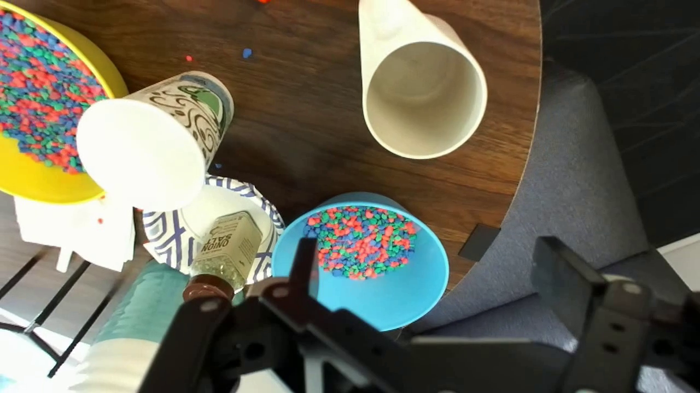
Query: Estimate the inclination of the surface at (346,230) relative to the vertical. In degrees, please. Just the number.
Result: 88
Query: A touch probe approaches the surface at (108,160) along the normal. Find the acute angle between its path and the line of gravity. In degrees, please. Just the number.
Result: 3
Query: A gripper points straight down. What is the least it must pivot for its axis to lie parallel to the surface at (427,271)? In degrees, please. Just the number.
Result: 19
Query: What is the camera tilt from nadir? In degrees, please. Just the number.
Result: 35
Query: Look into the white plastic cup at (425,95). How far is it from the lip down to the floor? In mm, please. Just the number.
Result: 97
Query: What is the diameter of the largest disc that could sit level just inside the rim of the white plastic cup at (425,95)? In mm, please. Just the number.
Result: 79
